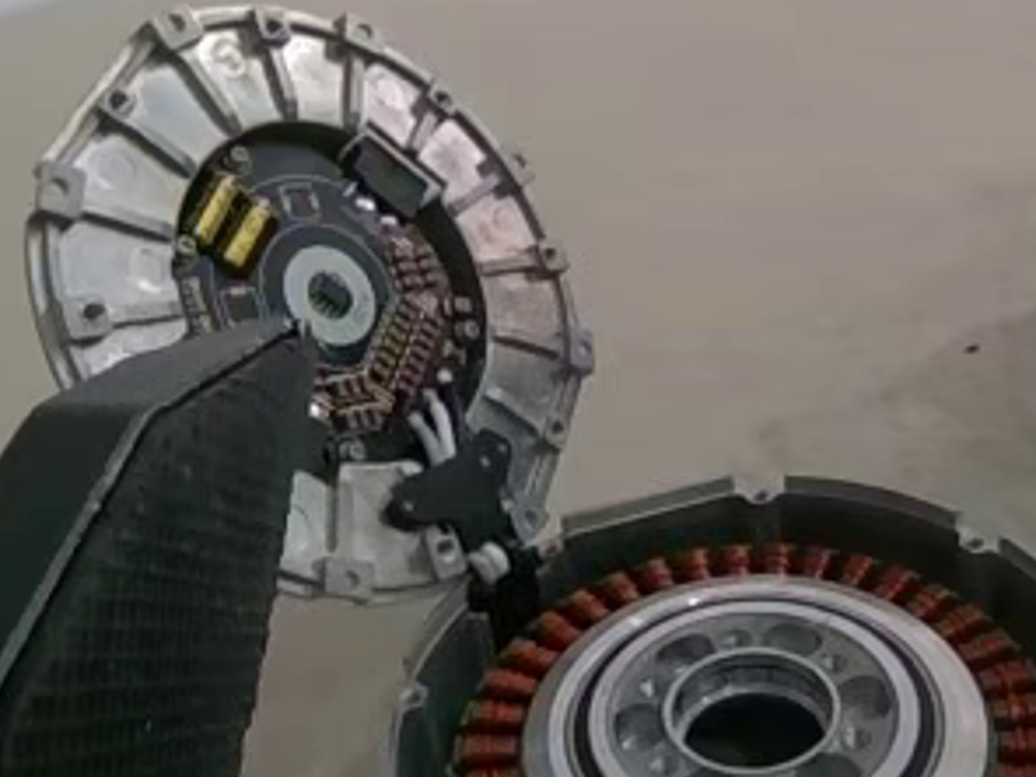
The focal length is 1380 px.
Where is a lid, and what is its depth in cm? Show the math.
Location: (264, 162)
Endpoints: (95, 90), (543, 497)
Apparent span = sqrt((543 - 95)^2 + (497 - 90)^2) = 605 px
Actual span: about 8.7 cm
Depth = focal length * actual span / apparent span = 1380 * 8.7 / 605 = 19.8 cm
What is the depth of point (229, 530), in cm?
8.7
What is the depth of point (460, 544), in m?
0.193
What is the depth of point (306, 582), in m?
0.181
